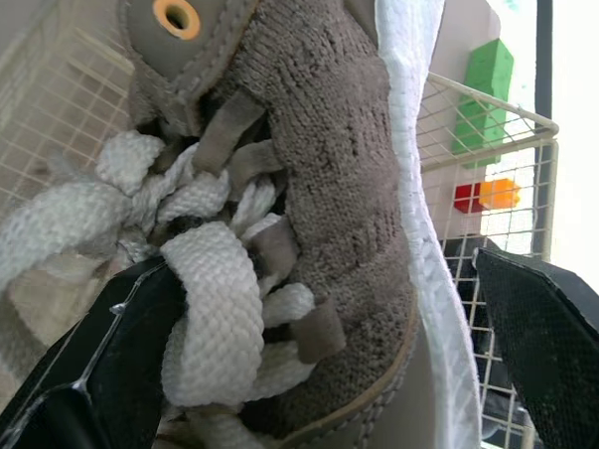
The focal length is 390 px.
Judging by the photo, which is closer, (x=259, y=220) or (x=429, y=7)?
(x=259, y=220)

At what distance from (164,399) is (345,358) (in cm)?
4.0

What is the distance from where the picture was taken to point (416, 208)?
0.331 ft

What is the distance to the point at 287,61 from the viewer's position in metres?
0.077

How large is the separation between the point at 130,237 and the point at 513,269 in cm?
8.6

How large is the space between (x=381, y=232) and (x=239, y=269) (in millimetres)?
32

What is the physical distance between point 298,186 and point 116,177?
0.039 meters

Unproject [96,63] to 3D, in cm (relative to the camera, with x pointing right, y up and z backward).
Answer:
(-14.3, 11.4, -27.2)

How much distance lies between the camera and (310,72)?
78 millimetres

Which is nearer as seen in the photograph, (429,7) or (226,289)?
(226,289)

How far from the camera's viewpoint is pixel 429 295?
0.097 metres

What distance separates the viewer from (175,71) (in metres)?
0.076

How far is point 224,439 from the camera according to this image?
0.083 metres

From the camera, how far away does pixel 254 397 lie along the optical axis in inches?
3.24

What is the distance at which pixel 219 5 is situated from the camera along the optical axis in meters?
0.074

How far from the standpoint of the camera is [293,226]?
0.083 meters

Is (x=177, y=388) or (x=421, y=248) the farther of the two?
(x=421, y=248)

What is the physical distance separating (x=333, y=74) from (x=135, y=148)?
46mm

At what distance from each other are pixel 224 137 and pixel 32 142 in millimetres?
229

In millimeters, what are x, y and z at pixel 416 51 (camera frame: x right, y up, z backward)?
(33, 48, -107)

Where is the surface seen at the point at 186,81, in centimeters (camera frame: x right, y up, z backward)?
(-2.3, 2.8, -7.7)
